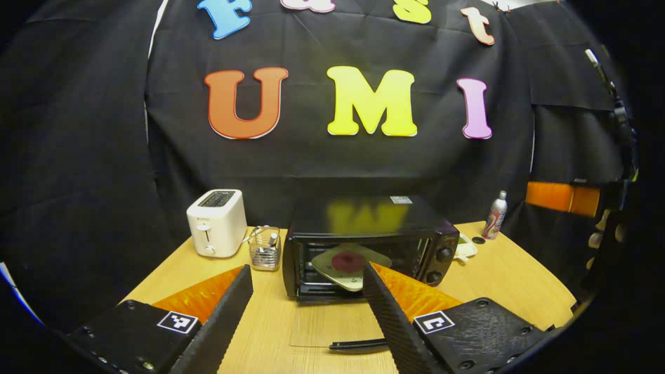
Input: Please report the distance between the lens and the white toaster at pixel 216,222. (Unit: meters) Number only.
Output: 0.469
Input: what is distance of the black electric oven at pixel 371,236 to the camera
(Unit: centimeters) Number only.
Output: 35.0
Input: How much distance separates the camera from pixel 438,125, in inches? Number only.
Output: 29.4
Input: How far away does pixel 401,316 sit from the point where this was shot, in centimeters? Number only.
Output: 8.3
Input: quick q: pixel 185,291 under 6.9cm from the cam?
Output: No.
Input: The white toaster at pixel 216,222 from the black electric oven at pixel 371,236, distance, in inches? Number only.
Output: 13.9
